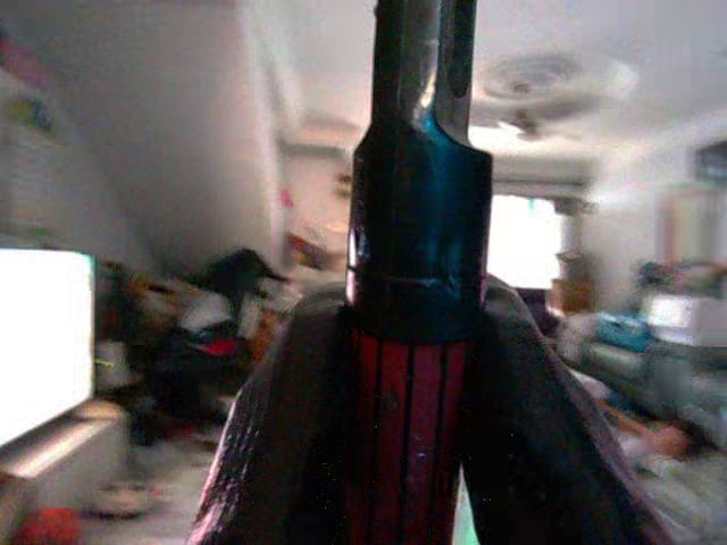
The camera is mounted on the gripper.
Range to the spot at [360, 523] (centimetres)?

7.8

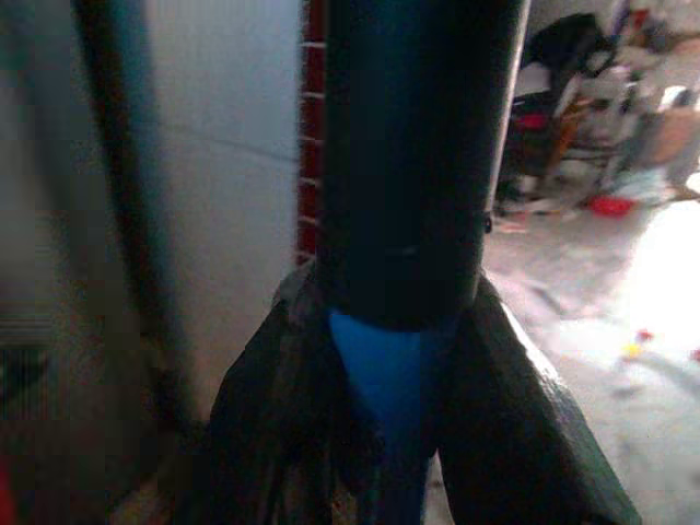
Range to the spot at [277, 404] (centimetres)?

5.7

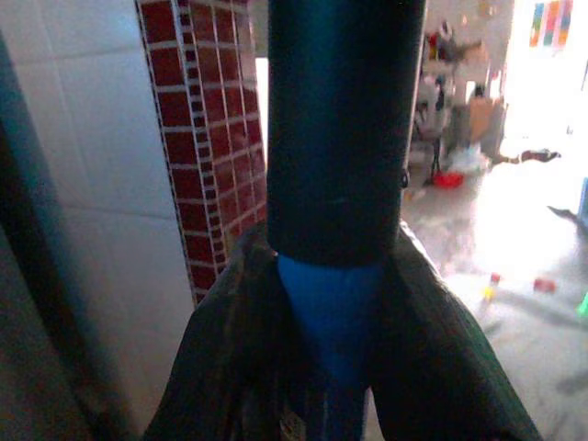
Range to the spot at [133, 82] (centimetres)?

48.1

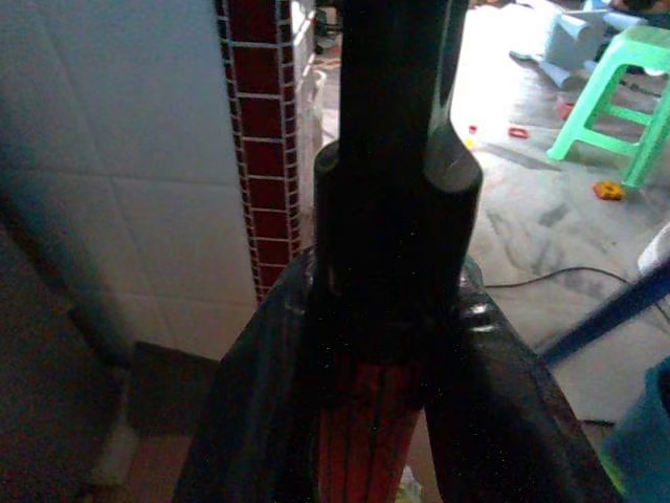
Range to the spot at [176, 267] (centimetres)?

63.8

